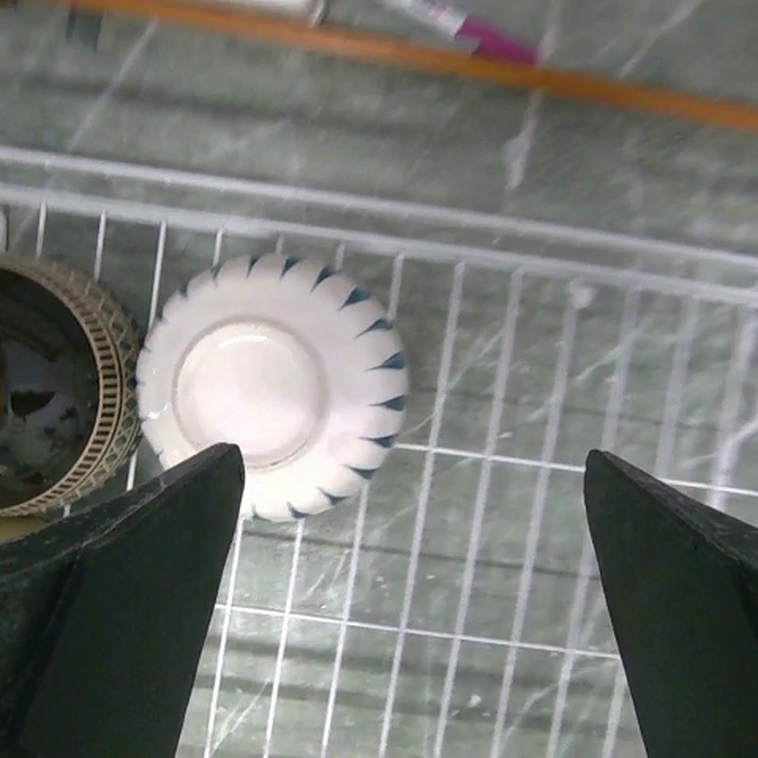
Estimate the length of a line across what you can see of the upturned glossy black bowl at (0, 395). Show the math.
True span ~ 10.1 cm
Edge pixels: (28, 259), (28, 514)
Span in the image = 514 - 259 = 255 px
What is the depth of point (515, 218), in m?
0.318
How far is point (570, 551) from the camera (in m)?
0.326
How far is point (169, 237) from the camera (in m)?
0.315
